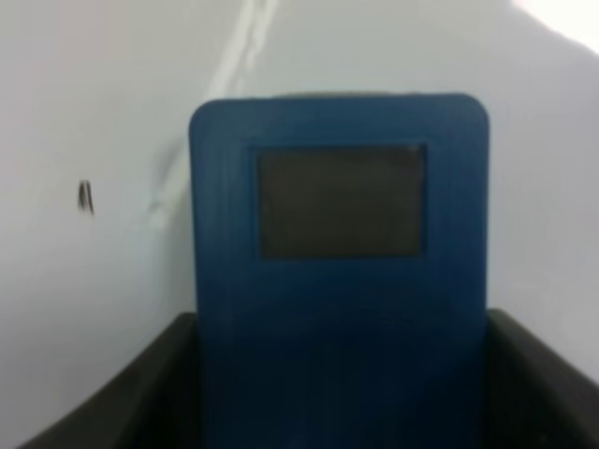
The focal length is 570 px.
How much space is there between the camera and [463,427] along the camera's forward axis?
10.0 cm

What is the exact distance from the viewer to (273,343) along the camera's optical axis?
0.098m

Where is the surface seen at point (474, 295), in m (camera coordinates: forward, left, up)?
(0.098, -0.030, -0.013)

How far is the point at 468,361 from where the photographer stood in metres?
0.099

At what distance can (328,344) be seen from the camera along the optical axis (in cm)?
9.8

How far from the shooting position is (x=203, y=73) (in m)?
0.123

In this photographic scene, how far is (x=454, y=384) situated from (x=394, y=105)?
0.049 metres

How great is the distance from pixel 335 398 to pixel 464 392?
0.022 m

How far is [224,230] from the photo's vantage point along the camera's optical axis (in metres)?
0.096

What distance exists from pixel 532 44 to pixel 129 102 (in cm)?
8.8

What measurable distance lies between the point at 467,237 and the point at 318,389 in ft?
0.120

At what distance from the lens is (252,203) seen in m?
0.096

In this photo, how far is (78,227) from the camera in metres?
0.126

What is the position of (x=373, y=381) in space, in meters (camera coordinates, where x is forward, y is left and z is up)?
(0.099, -0.013, -0.028)

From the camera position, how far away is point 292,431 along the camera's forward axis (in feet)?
0.326

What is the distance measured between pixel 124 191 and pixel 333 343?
5.9cm

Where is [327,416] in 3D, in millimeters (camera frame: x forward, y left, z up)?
(99, -5, -34)

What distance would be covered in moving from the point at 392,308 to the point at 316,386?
0.062 feet
